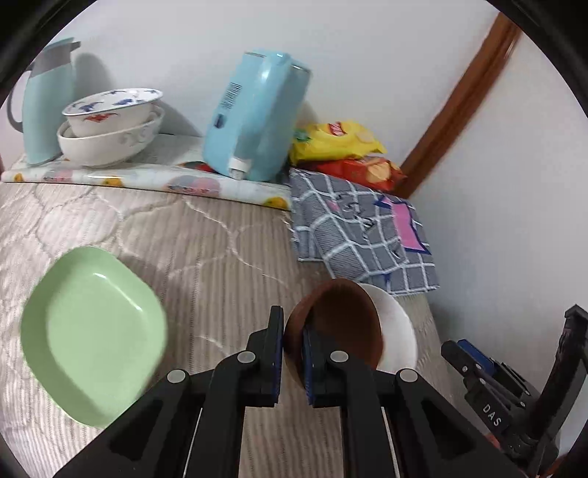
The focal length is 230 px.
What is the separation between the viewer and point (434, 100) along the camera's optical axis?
0.375 meters

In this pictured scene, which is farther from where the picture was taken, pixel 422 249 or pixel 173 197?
pixel 422 249

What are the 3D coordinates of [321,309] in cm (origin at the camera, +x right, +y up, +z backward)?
(1.9, -3.3, -13.5)

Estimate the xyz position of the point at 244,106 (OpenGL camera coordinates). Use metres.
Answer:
(-0.060, 0.196, -0.245)

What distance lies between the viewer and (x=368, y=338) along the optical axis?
132mm

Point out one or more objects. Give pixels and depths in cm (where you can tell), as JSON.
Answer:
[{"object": "wall", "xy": [495, 205]}, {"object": "blue thermos", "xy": [44, 99]}, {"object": "light blue kettle", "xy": [254, 114], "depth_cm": 21.0}, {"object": "brown bowl", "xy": [341, 324], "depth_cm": 13.7}, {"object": "folded checked cloth", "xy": [360, 235], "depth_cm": 31.6}, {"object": "green square plate", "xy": [92, 331]}]

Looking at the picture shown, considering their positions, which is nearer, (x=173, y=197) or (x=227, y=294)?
(x=227, y=294)

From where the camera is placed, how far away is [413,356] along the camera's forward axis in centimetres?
20.5

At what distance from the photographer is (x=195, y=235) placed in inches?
10.18

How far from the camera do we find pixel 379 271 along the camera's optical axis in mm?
277

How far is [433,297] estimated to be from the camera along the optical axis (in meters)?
0.472

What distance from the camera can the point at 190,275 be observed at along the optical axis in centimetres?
22.8

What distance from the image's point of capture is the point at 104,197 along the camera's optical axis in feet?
0.750

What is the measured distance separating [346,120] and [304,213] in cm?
30.3

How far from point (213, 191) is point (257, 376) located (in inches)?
10.57

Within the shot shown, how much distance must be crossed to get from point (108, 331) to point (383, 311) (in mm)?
289

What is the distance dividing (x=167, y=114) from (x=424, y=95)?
579mm
